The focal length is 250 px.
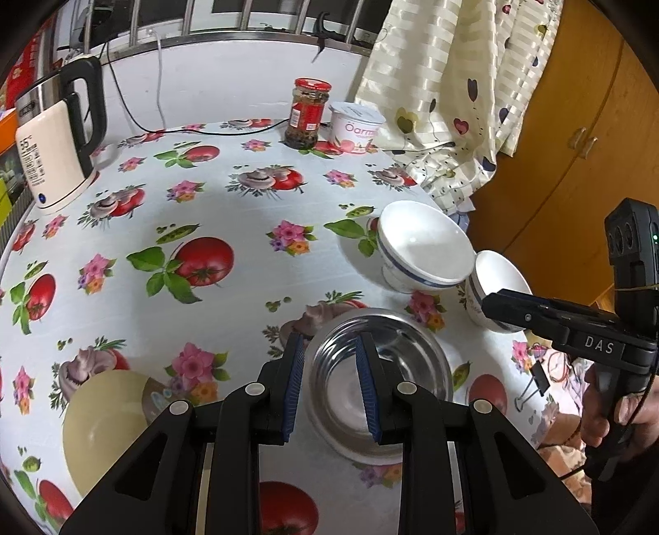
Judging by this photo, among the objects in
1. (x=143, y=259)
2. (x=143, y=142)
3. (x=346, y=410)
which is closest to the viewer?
(x=346, y=410)

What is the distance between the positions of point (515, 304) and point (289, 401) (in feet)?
0.52

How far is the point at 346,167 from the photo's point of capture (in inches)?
16.93

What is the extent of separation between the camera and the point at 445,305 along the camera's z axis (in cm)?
28.6

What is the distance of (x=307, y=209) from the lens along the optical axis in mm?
331

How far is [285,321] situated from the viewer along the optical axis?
0.23 metres

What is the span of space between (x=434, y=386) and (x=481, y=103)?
61.7 centimetres

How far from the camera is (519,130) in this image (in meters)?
0.63

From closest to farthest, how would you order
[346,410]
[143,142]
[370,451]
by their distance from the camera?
[370,451]
[346,410]
[143,142]

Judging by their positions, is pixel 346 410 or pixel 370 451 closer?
pixel 370 451

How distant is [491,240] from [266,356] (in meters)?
1.05

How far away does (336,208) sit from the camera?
0.35 meters

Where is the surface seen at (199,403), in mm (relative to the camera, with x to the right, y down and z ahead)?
(-103, 102, 167)

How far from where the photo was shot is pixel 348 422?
0.19 metres

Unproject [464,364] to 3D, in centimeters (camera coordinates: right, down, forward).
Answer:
(15.3, 9.9, 24.3)

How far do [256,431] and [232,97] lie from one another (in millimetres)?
701

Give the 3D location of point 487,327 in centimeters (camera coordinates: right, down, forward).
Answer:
(18.2, 5.8, 24.3)

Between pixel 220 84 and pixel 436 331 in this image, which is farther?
pixel 220 84

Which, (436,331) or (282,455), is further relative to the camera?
(436,331)

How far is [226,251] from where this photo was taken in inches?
10.24

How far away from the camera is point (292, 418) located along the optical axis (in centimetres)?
7.8

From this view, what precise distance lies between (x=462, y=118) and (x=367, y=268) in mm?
607

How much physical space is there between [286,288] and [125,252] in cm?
19.9
